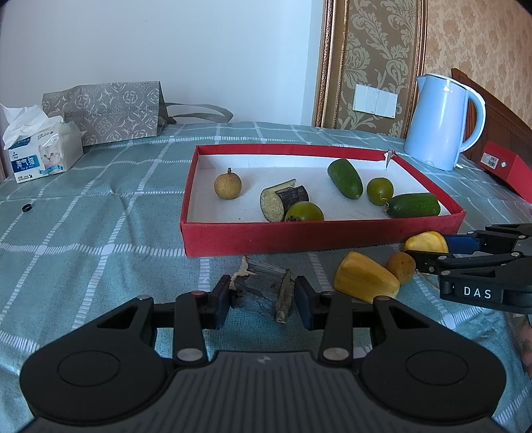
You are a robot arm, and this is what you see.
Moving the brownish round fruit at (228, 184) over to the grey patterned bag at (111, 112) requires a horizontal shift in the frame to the left.
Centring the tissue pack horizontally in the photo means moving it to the right.
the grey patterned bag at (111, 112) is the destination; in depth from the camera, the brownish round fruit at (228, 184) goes farther
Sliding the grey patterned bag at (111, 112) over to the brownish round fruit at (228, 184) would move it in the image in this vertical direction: down.
